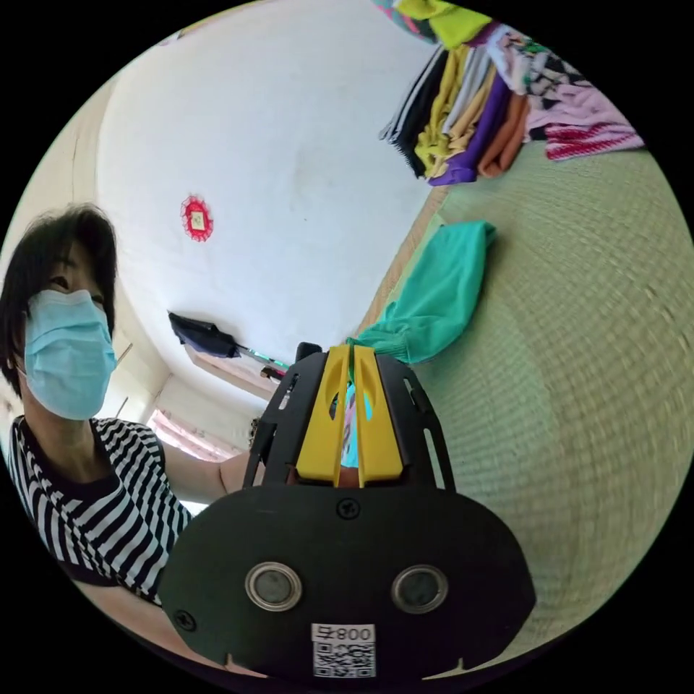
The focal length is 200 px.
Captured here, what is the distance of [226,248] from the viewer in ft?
3.384

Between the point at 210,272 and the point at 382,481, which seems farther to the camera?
the point at 210,272

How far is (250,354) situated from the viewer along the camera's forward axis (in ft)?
6.049

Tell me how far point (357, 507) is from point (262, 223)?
3.918ft

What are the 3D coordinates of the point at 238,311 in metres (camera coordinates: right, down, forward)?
(-0.892, -0.332, 1.454)

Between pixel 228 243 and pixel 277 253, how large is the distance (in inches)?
14.28

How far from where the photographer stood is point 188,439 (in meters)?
2.912

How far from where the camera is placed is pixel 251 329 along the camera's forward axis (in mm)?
1570

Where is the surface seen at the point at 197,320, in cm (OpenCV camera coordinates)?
(-153.3, -33.2, 168.7)

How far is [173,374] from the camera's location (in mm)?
3360

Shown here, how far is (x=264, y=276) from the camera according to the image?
1.137 meters

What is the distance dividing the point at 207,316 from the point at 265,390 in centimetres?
142.6

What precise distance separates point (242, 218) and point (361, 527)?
1281 millimetres

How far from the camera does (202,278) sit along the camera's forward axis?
4.149ft

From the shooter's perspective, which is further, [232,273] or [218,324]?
[218,324]

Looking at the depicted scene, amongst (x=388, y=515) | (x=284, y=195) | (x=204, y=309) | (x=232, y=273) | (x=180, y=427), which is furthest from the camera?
(x=180, y=427)

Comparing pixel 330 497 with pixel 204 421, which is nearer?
pixel 330 497

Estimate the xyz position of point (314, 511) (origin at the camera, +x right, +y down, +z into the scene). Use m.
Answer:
(-0.010, 0.042, 0.044)

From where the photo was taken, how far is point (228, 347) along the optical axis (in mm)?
1692

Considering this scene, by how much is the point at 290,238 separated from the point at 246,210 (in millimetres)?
305

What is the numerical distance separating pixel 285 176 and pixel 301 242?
13.59 inches

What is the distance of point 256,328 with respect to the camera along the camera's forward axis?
1.545m

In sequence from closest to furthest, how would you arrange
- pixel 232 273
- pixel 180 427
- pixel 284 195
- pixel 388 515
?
pixel 388 515 < pixel 284 195 < pixel 232 273 < pixel 180 427
